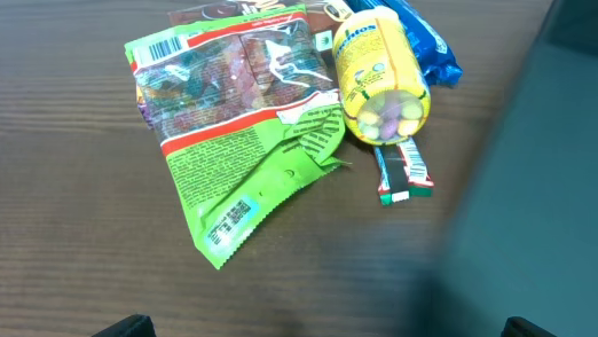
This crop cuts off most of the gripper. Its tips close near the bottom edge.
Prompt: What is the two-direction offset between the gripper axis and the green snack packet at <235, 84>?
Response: 61 mm left / 33 mm up

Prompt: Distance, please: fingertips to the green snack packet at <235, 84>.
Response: ~210 mm

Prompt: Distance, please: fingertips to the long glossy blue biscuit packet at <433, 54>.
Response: ~281 mm

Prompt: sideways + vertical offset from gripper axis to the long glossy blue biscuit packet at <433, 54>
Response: 92 mm right / 48 mm up

